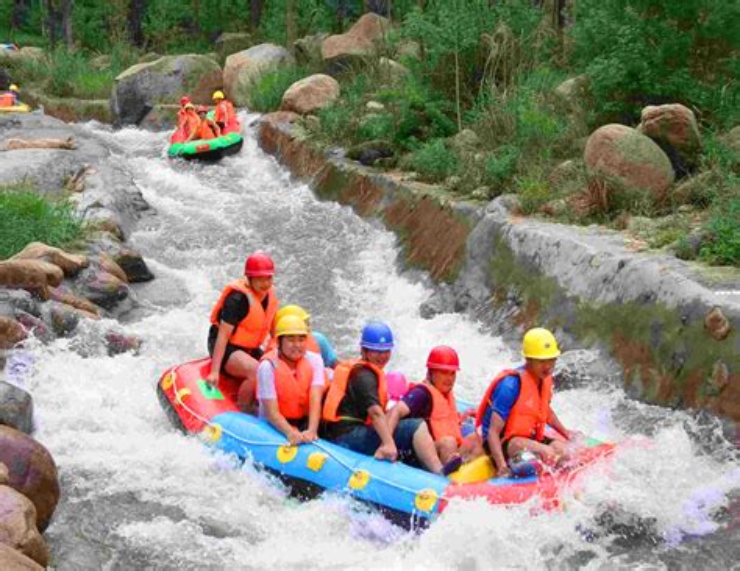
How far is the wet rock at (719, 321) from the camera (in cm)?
643.6
